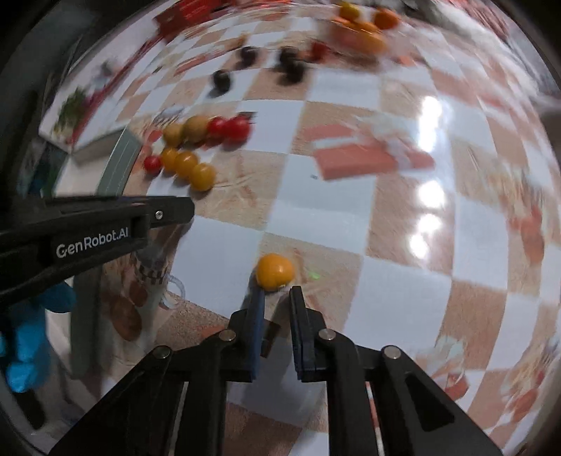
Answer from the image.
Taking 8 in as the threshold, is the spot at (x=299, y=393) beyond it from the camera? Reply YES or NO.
NO

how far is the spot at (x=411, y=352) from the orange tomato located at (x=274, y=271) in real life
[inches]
roughly 4.1 in

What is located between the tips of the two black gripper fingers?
A small round orange item

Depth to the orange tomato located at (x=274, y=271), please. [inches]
roughly 4.9 in

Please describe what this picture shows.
A black gripper is positioned at a small round orange item above a checkered surface on which other small round items in red, yellow and black are scattered.

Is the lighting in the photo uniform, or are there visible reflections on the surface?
Bright reflections are visible on the right side of the surface.

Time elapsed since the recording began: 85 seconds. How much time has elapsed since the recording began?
85 seconds

